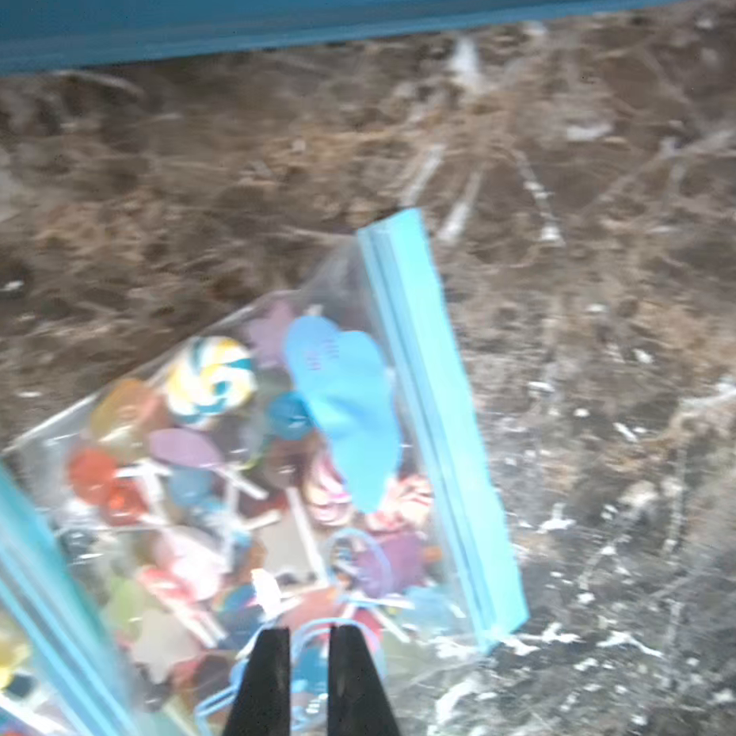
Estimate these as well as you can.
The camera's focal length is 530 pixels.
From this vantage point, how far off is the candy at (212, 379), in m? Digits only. 0.16
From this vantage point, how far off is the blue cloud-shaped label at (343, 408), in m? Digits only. 0.16
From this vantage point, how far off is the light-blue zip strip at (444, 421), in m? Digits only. 0.19
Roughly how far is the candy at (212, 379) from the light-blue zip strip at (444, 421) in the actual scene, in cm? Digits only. 9
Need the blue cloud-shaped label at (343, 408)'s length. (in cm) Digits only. 6
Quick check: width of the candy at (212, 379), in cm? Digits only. 3
